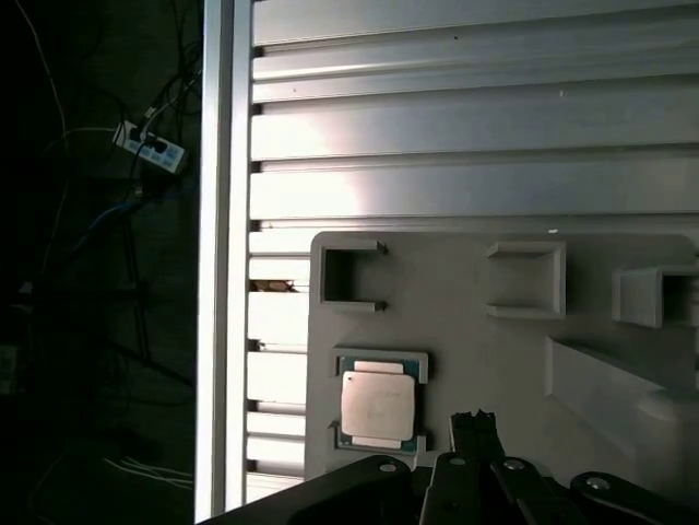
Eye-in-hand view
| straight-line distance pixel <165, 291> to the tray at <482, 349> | 1.036 m |
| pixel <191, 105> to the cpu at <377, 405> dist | 1.077 m |
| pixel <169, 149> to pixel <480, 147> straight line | 1.042 m |
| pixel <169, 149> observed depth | 1.115 m |
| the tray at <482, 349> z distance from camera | 0.245 m |
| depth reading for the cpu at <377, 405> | 0.246 m |
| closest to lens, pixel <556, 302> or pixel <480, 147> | Pixel <556, 302> |
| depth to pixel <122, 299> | 1.154 m |
